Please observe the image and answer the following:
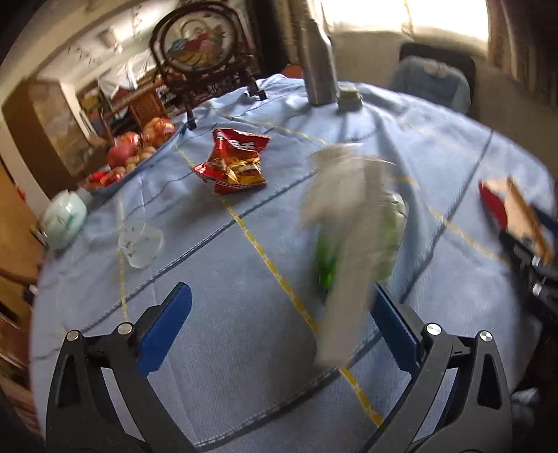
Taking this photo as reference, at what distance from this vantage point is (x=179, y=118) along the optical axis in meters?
0.57

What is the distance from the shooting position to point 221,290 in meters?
0.16

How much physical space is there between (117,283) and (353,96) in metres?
0.46

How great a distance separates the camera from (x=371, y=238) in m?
0.09

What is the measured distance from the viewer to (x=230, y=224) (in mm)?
210

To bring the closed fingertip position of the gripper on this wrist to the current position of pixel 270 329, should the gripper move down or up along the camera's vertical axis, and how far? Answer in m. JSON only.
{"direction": "down", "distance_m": 0.036}

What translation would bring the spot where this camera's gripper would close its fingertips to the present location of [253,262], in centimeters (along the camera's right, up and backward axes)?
(-2.1, 0.3, -4.2)

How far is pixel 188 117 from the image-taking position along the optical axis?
0.49m

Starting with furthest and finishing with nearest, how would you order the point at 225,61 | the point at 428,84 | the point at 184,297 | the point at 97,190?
the point at 428,84 > the point at 225,61 > the point at 97,190 > the point at 184,297

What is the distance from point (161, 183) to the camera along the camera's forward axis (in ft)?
1.04

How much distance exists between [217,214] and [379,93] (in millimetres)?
407

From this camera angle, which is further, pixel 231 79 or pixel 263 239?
pixel 231 79

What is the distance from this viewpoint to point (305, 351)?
11.7 centimetres

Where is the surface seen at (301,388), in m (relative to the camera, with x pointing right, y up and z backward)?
(0.013, -0.099, -0.100)

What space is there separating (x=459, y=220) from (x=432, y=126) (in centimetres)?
20.6

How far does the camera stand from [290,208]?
0.20 metres

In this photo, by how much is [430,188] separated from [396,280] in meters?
0.12

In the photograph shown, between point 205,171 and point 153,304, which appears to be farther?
point 205,171

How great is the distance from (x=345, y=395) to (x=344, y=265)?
0.08 m

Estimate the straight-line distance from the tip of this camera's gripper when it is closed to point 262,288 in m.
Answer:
0.03

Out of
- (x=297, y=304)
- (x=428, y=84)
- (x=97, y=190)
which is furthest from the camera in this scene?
(x=428, y=84)

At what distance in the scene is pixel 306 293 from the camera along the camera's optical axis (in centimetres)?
14.4

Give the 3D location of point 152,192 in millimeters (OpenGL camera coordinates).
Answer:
(-207, 51, -305)

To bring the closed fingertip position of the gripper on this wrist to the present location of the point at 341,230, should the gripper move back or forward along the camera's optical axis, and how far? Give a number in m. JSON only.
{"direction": "back", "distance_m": 0.026}

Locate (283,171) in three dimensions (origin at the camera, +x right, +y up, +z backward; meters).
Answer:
(0.005, 0.062, -0.249)

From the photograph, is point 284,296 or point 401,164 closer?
point 284,296

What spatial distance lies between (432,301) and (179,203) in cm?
28.8
